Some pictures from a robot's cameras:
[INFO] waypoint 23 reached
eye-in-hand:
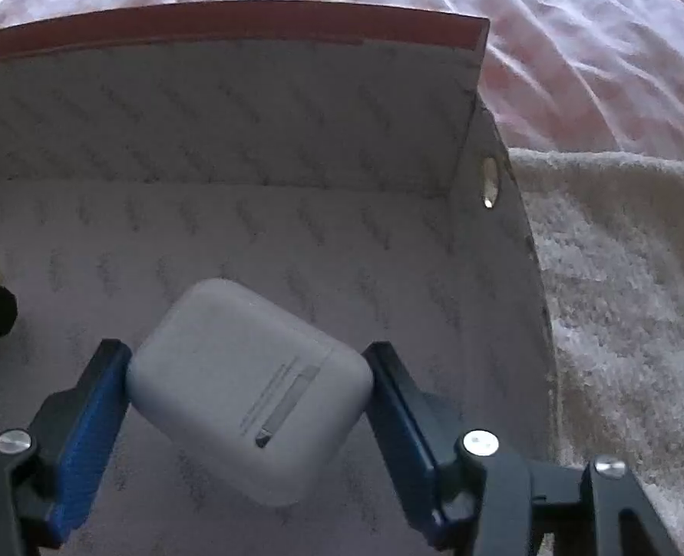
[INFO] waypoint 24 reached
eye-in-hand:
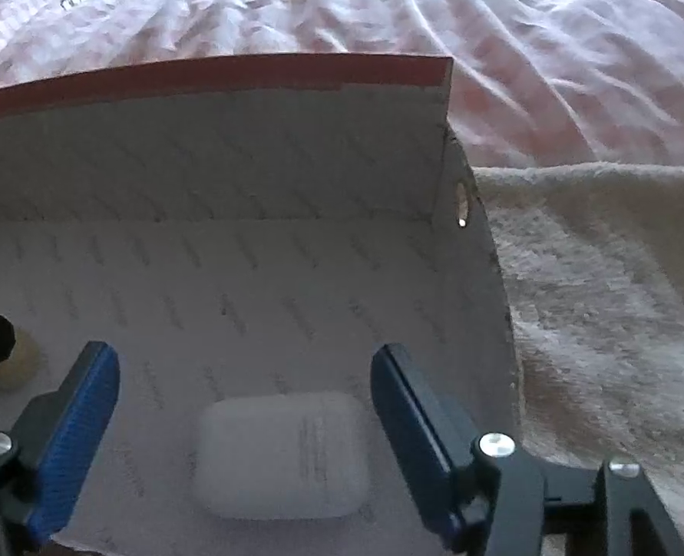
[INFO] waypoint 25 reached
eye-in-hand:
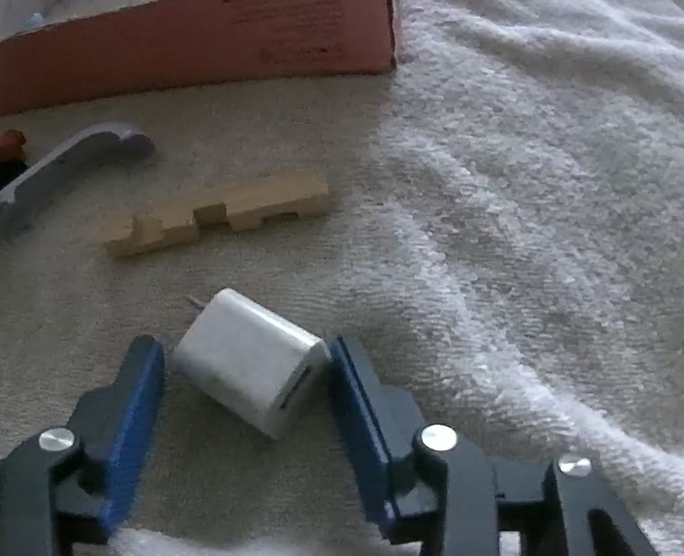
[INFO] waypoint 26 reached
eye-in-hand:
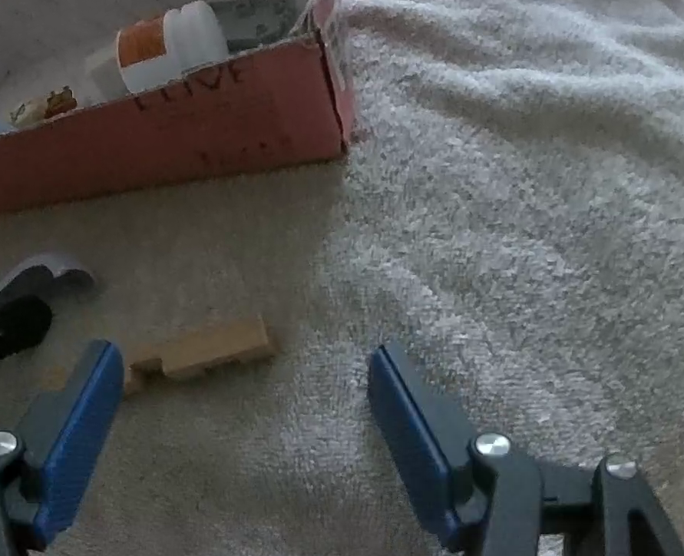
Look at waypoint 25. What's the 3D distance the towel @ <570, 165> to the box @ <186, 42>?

159 mm.

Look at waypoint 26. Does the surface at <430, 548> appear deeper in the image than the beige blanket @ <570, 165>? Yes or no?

No.

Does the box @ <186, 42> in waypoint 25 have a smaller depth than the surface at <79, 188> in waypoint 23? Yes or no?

Yes.

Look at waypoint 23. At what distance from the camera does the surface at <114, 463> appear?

133 mm.

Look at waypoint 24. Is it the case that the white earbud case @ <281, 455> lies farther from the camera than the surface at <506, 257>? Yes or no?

No.

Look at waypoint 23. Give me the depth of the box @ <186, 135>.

185 mm.

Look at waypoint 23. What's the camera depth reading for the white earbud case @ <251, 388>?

100 mm.

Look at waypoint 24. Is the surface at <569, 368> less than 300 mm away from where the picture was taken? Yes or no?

Yes.

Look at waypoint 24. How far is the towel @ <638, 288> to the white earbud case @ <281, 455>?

181 mm.

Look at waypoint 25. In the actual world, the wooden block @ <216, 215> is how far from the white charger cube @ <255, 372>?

64 mm.

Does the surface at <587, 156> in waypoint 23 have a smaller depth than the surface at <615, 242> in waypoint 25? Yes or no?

No.

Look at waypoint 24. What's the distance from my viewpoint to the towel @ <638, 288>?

198 mm.

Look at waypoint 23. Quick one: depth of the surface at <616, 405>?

153 mm.

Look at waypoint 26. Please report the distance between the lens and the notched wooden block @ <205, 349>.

130 mm.

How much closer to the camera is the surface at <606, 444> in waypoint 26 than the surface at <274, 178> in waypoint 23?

96 mm.

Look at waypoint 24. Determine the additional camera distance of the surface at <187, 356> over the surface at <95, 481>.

35 mm.

